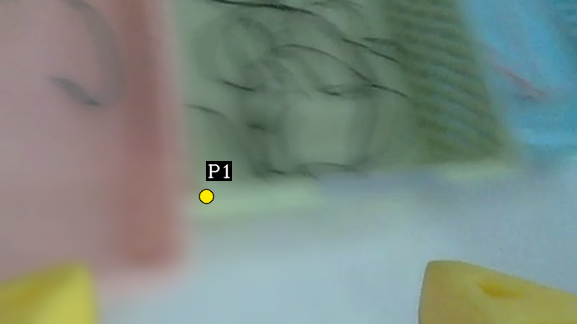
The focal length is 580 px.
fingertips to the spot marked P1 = 18.5 cm
